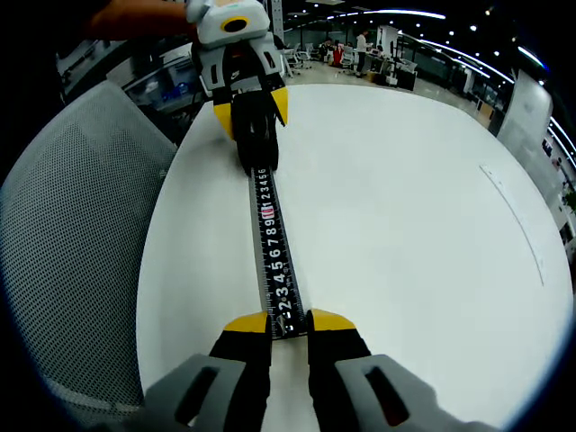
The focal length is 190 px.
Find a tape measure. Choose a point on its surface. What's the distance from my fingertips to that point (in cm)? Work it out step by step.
Where the fingertips would meet: at (296, 309), depth ≈ 12.5 cm
Tape measure: at (274, 265), depth ≈ 13.5 cm
Ahead = object depth - fingertip depth = 13.5 - 12.5 = 1.0 cm
Right of the fingertips ≈ -1.5 cm
Down from the fingertips ≈ -3.0 cm
Straight-line distance = √(ahead² + right² + down²) = √(1.0² + (-1.5)² + (-3.0)²) = 3.5 cm
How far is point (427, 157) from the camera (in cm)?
23.7
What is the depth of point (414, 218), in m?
0.171
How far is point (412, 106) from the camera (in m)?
0.396
